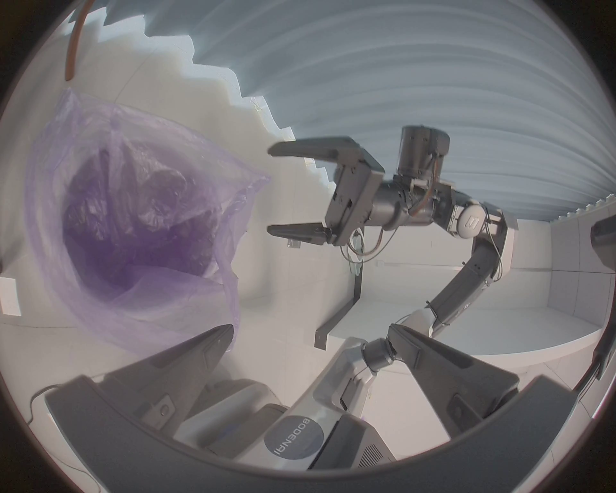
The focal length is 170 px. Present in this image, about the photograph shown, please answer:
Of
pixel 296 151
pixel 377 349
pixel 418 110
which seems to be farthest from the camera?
pixel 418 110

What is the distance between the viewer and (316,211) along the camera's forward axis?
1.044 metres

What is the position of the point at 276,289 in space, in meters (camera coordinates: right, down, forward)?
(-0.143, 0.189, 0.731)

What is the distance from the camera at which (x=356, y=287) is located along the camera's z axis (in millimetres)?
2071

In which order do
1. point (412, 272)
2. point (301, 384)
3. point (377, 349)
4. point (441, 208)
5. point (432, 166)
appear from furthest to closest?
point (412, 272) > point (301, 384) > point (377, 349) > point (441, 208) > point (432, 166)

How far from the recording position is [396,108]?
47.0 centimetres

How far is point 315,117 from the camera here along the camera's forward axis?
22.38 inches

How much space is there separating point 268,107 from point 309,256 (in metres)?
0.794

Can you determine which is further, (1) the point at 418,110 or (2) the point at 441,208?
(1) the point at 418,110

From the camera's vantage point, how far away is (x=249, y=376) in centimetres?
56.4

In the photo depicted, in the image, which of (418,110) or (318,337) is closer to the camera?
(418,110)

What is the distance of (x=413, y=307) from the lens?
66.02 inches

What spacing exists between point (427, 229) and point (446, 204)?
6.388ft

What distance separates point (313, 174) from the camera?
996mm

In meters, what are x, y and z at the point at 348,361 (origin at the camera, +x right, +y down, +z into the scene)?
(0.094, 0.265, 0.335)

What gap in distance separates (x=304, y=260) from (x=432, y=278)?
5.443ft

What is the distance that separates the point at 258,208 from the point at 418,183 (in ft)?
1.844

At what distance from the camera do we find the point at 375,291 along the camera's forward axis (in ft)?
6.439

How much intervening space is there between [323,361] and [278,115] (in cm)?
153.6

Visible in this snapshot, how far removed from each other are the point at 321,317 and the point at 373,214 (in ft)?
3.883

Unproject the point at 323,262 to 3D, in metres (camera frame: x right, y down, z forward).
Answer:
(0.112, 0.112, 1.188)

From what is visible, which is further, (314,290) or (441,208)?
(314,290)

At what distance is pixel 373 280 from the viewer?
1979mm
